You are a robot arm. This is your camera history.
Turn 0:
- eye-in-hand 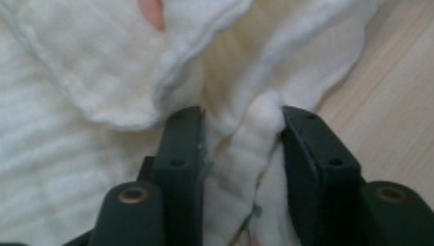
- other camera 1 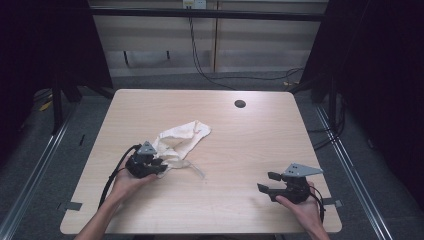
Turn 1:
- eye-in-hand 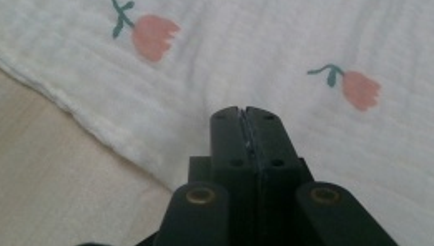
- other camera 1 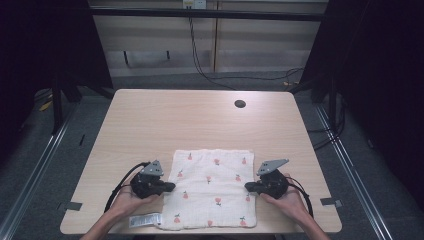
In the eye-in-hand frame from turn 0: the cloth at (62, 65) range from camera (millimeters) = 100
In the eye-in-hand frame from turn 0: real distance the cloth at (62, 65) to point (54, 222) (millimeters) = 42
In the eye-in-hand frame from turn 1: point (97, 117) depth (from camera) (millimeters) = 116
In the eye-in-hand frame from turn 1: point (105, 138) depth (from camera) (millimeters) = 113
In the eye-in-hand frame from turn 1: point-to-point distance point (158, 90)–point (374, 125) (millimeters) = 76
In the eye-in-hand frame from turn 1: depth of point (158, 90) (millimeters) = 124
